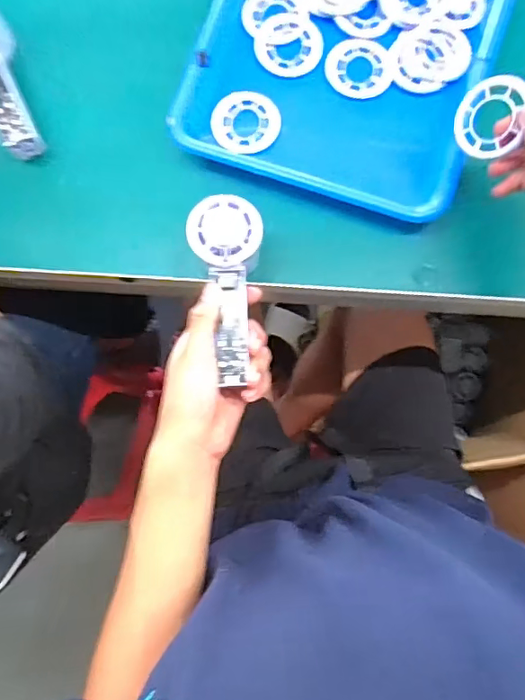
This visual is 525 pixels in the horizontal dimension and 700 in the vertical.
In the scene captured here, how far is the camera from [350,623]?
0.911ft

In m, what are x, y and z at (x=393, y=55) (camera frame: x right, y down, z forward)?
(0.120, -0.271, 0.464)

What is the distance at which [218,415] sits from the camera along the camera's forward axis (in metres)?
0.395

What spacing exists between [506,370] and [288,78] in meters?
0.709

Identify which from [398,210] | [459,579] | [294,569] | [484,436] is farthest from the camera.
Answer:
[484,436]

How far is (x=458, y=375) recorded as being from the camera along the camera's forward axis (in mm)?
1029

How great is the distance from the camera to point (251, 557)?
1.230 feet

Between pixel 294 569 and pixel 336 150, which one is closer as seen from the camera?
pixel 294 569

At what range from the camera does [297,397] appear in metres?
0.865

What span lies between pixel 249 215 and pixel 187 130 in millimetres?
125

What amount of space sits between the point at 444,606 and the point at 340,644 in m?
0.060

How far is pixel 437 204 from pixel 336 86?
0.150 metres

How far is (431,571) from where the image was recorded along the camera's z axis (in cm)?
30.3

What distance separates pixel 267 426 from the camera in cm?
63.3

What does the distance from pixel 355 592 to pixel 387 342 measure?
1.488 feet

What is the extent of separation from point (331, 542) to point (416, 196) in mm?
297

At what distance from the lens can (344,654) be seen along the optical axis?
0.259 meters

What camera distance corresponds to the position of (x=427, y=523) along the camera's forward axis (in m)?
0.388

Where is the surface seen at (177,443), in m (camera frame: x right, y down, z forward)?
(-0.063, 0.069, 0.375)

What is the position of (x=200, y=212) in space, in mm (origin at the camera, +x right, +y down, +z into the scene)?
(-49, -108, 399)

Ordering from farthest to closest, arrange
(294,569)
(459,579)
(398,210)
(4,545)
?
(4,545) > (398,210) > (294,569) > (459,579)

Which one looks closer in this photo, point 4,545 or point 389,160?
point 389,160
